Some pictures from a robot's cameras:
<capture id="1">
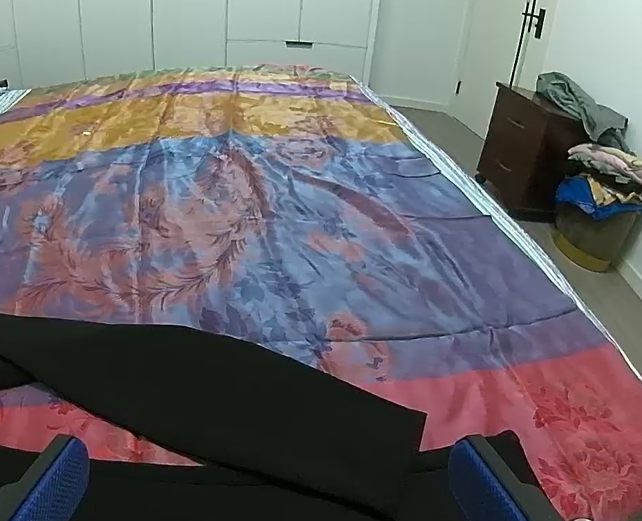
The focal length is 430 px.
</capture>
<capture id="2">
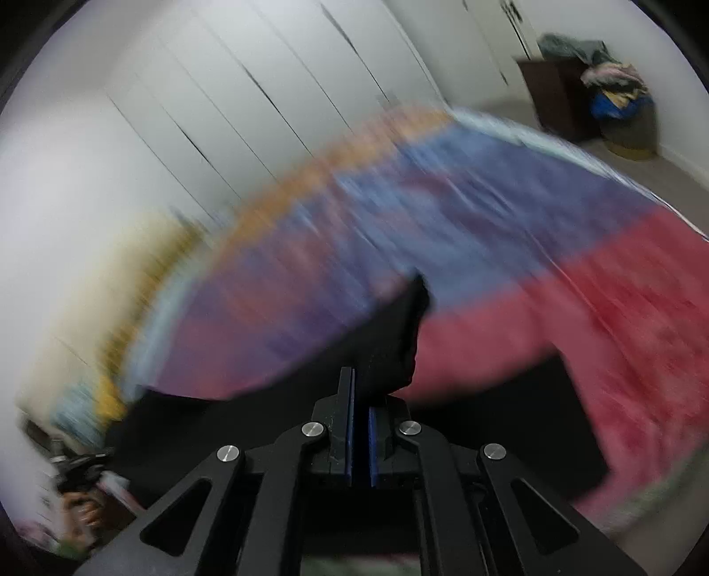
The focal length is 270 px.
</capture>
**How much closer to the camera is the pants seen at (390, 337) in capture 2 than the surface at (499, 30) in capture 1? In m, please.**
2.24 m

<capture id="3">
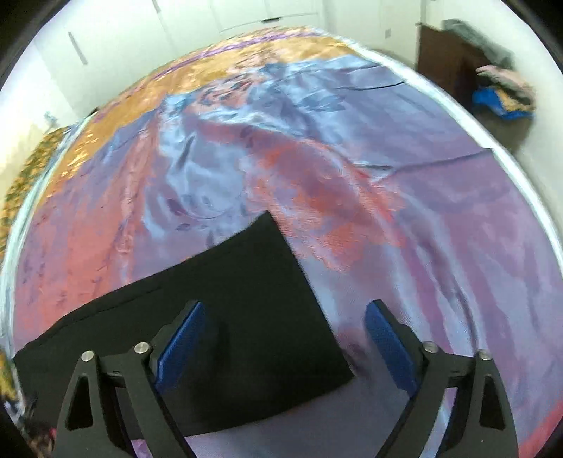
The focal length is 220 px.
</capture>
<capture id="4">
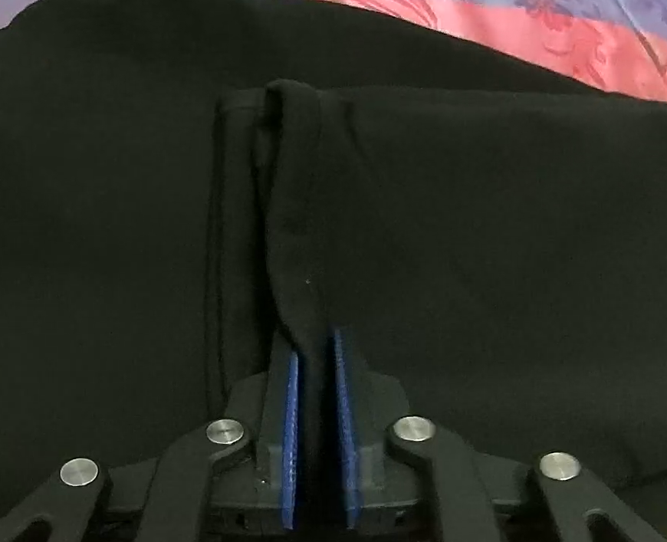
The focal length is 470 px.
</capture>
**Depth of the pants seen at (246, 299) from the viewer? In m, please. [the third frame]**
0.13 m

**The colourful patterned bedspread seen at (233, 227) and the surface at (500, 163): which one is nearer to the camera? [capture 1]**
the colourful patterned bedspread seen at (233, 227)

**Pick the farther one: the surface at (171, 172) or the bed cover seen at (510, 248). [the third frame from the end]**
the surface at (171, 172)

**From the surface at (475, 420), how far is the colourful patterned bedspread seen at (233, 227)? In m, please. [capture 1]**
0.43 m

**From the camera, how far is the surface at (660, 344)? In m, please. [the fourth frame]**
0.14 m

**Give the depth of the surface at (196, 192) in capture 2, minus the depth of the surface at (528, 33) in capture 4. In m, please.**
1.90 m

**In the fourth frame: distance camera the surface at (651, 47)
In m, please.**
0.23 m

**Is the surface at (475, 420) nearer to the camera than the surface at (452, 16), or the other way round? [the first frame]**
the surface at (475, 420)

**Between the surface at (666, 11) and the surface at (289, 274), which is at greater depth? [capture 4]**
the surface at (666, 11)

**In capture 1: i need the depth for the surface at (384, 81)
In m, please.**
2.80 m

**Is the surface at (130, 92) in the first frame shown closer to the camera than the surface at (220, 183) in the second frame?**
yes

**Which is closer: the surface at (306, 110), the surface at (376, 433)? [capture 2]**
the surface at (376, 433)

